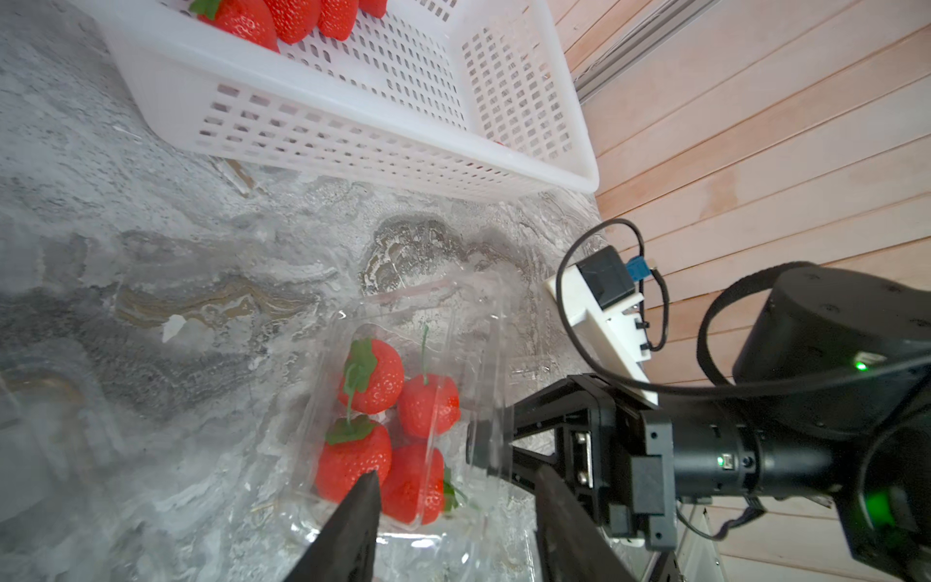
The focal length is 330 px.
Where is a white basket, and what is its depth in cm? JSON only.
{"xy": [399, 75], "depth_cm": 29.4}
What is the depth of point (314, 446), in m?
0.179
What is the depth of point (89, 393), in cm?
12.9
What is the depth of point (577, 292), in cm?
19.0
